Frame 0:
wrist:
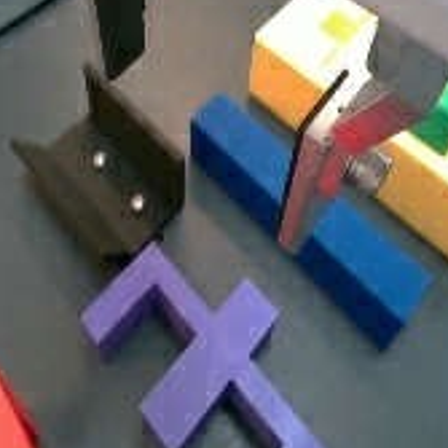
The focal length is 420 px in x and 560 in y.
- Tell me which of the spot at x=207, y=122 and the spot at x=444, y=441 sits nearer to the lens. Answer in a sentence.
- The spot at x=444, y=441 is the nearer one.
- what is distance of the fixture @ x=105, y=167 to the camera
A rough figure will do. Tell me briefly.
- 14 inches, roughly.
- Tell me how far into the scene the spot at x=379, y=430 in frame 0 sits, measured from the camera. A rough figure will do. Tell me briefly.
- 12 inches from the camera.
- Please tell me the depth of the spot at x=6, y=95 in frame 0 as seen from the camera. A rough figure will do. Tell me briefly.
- 16 inches.
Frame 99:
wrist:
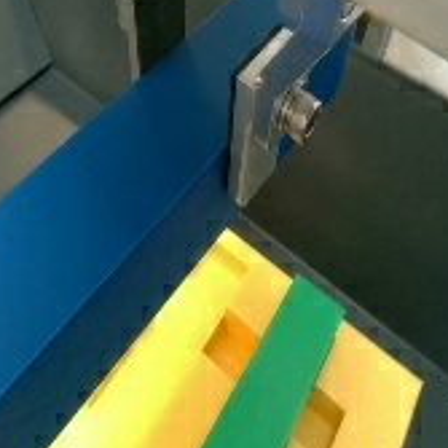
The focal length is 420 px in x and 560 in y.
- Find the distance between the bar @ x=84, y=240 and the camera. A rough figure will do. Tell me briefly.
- Looks like 4 inches.
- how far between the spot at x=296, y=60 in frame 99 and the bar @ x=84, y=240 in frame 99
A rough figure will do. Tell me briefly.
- Close to 3 inches.
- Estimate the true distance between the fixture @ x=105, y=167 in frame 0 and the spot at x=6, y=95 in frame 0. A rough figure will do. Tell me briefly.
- Straight line: 5 inches.
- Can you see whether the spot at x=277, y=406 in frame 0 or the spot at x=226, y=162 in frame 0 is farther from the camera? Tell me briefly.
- The spot at x=226, y=162 in frame 0.
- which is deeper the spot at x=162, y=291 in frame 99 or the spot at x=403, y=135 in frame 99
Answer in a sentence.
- My answer is the spot at x=403, y=135 in frame 99.
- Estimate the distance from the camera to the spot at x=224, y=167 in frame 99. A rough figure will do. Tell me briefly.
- Approximately 5 inches.
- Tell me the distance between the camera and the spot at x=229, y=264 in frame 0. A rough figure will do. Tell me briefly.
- Around 13 inches.
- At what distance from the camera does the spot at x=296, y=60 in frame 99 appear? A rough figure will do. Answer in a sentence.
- I'd say 5 inches.
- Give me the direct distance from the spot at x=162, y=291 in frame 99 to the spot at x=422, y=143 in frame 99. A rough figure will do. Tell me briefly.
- Best guess: 10 inches.
